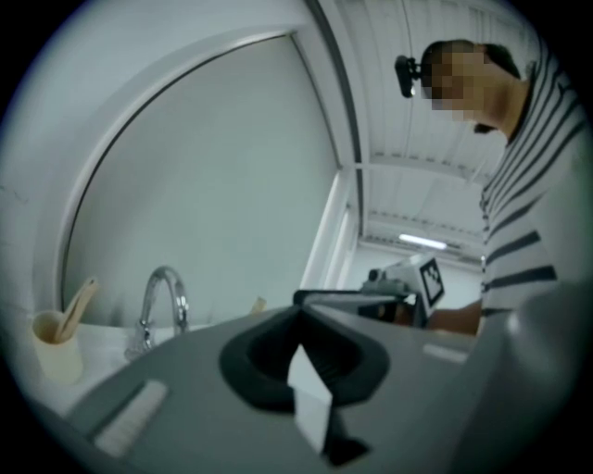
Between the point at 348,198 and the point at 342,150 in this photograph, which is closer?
the point at 342,150

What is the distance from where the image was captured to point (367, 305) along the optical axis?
0.120 m

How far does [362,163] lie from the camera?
1.611m

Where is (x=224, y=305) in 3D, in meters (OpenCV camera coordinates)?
(-0.346, 0.325, 0.581)

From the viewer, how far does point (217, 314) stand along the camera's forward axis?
0.546 m

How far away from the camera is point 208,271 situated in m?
0.486

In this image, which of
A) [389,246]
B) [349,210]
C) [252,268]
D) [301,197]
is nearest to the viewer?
[252,268]

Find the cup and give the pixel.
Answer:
(58, 346)

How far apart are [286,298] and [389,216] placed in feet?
9.432

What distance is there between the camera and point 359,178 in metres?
2.201

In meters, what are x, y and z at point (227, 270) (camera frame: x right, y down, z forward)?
(-0.312, 0.152, 0.574)

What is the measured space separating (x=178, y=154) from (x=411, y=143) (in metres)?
2.125

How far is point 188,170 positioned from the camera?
35.3 centimetres

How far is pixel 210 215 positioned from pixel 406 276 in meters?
0.566

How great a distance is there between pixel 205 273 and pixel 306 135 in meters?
1.080

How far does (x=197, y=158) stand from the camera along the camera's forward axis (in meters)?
0.368

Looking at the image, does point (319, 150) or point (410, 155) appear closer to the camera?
point (319, 150)

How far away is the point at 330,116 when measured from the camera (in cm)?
107.0
